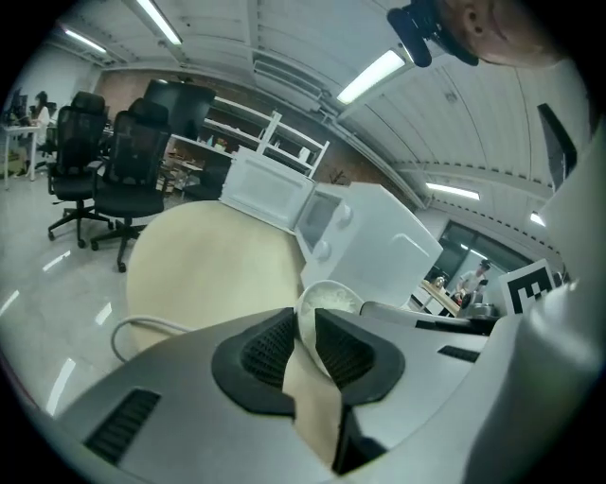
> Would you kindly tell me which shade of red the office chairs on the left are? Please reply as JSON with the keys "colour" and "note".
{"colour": "black", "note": "The office chairs on the left are black, not red."}
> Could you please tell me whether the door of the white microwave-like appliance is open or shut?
It is open.
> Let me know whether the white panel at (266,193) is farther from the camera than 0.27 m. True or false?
true
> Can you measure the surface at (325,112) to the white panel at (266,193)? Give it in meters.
around 2.82 m
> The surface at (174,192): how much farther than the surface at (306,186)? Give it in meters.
around 1.44 m
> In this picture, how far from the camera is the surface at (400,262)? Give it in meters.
around 0.25 m
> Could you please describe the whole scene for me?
This is a fisheye view of an indoor workspace, with a gripper in the foreground at the rim of a white bowl. Beyond it are a rounded, light-coloured tabletop and a white microwave-like appliance with its door open. Black office chairs, white shelving and people can be seen further back, beneath a white ceiling with bright strip lights.
